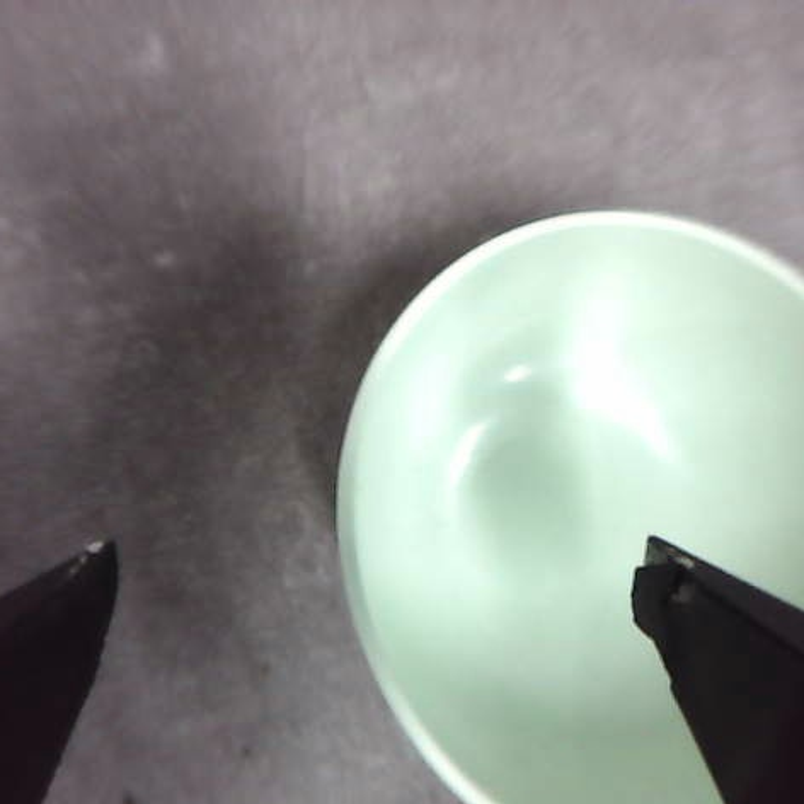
The separation between the fingertips and the bowl at (x=624, y=511) measures 10.8 cm.
